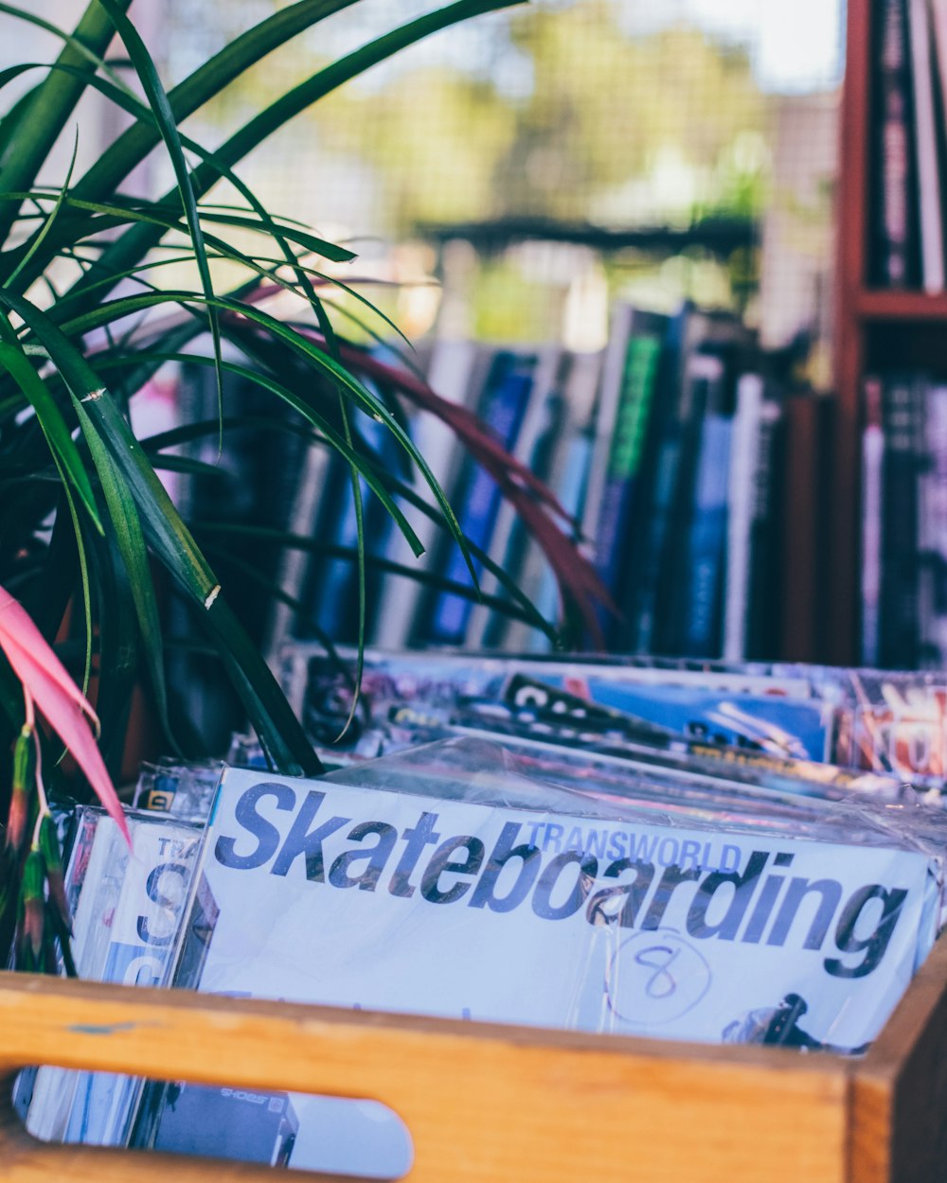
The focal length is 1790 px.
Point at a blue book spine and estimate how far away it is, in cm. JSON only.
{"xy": [706, 539], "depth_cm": 97.6}
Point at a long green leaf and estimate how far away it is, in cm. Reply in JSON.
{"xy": [298, 349], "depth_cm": 64.3}
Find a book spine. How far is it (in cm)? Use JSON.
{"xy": [441, 465], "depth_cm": 99.6}
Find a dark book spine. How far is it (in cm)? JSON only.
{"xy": [626, 460], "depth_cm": 99.2}
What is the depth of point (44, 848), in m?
0.561
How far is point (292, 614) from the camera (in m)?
0.976
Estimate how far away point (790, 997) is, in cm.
59.4
